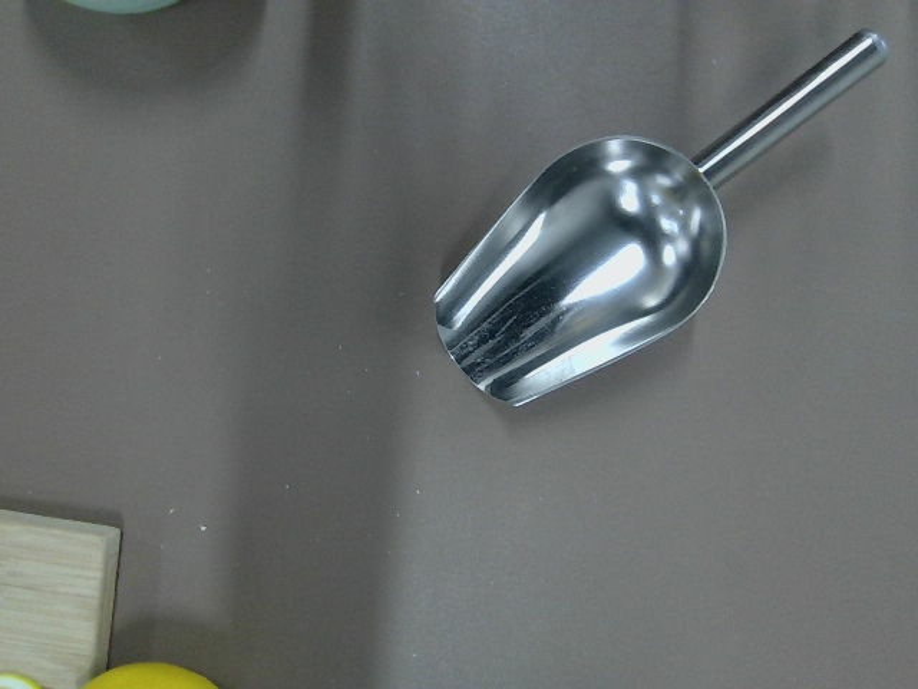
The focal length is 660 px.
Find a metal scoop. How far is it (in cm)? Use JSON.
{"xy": [580, 296], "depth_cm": 32.6}
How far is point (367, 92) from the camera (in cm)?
35.7
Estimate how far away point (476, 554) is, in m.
0.353
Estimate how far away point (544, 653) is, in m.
0.351
